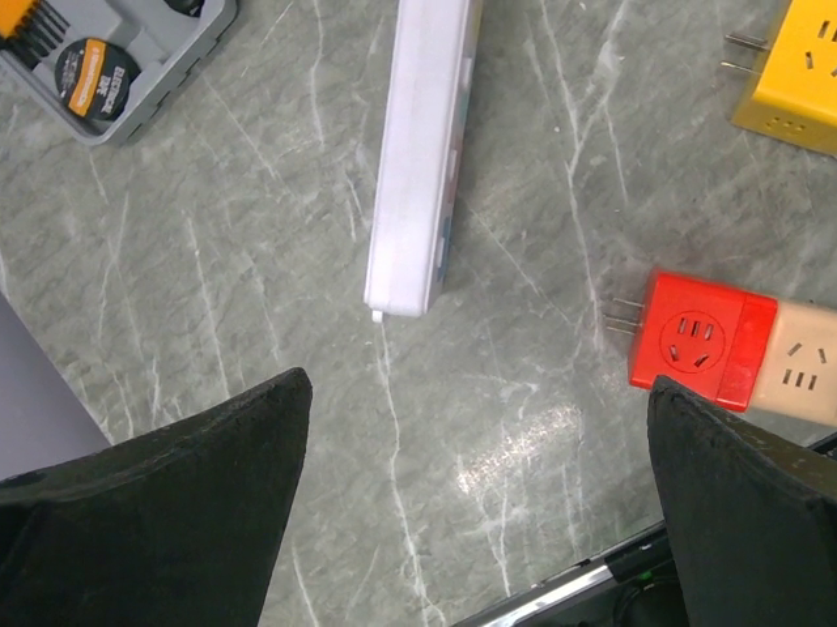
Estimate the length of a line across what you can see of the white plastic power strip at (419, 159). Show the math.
Real span ≈ 3.5 cm
Opposite edges: (380, 155), (458, 164)
Span in pixels = √((458 − 380)² + (164 − 155)²) = 79 px
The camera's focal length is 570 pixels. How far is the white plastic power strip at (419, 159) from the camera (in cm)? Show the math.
Distance from the camera = focal length × real span / span in pixels = 570 × 3.5 / 79 = 25.3 cm
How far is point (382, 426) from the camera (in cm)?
35.8
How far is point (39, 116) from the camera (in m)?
0.334
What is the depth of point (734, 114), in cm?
30.4
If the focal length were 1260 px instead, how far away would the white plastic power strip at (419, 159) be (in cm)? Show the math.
Distance from the camera = focal length × real span / span in pixels = 1260 × 3.5 / 79 = 55.8 cm
